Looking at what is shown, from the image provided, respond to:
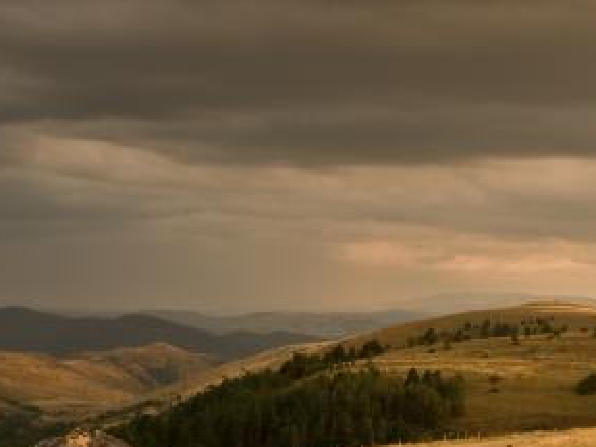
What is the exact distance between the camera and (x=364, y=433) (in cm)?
7761

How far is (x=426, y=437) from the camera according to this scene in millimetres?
72367

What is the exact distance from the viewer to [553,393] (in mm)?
77035

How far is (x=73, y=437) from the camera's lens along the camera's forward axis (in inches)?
1094
